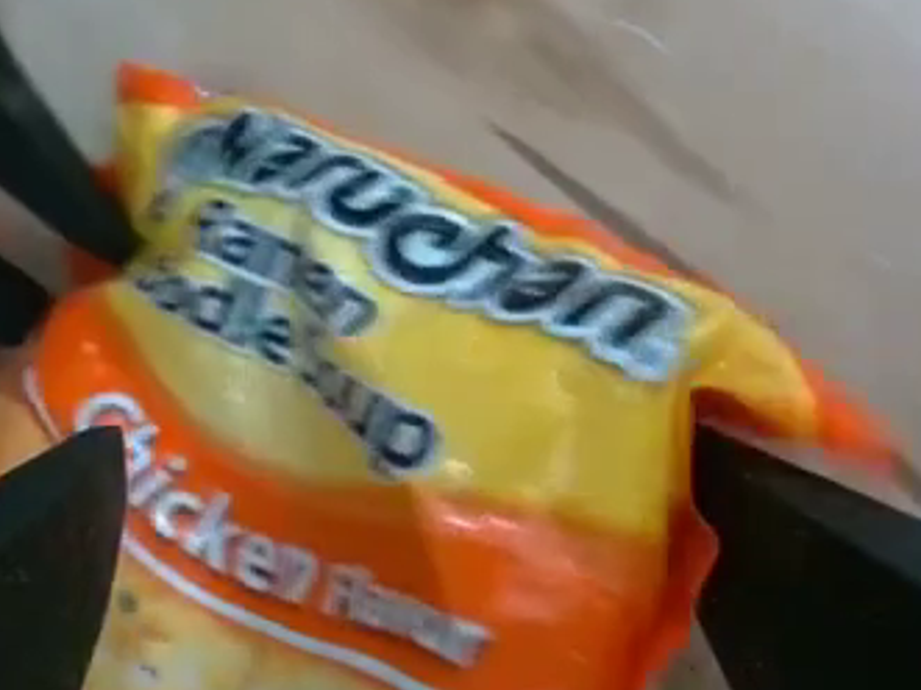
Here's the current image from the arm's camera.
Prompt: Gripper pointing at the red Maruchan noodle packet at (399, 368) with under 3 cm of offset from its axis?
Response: Yes

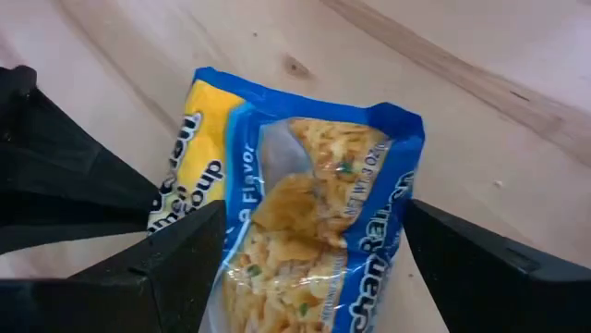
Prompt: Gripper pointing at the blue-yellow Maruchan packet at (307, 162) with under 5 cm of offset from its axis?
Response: Yes

